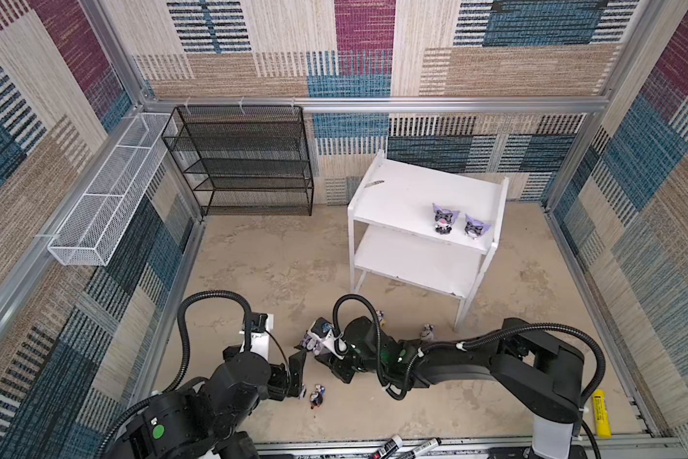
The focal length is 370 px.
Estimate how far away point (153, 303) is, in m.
1.01
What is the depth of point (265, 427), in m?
0.81
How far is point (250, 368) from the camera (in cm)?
49.3
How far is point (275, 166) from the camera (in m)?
1.15
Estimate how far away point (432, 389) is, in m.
0.86
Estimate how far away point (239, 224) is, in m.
1.20
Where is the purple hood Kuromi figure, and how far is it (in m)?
(473, 228), 0.680 m
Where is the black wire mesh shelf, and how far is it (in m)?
(239, 166), 1.140 m
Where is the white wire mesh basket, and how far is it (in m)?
(126, 175), 0.823 m
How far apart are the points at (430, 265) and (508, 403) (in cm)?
35.7
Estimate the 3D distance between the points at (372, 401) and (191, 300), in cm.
52.8
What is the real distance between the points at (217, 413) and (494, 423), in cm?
61.8
